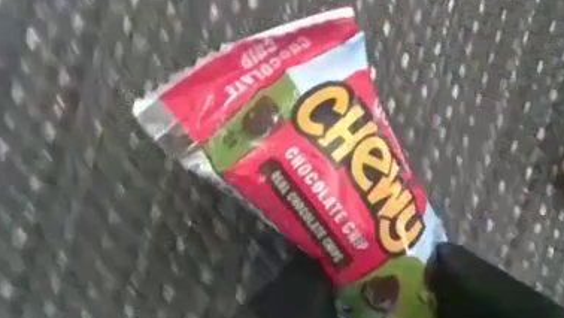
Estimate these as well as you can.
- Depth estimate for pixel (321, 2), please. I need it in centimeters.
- 10.5 centimeters
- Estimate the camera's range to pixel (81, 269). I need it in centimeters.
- 9.9 centimeters
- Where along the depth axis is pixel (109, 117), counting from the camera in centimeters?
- 9.8 centimeters
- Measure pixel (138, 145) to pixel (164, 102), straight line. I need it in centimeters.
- 1.6 centimeters
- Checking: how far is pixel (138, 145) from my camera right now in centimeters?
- 10.0 centimeters
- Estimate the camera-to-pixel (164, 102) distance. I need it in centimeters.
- 8.8 centimeters
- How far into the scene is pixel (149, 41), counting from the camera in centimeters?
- 9.8 centimeters
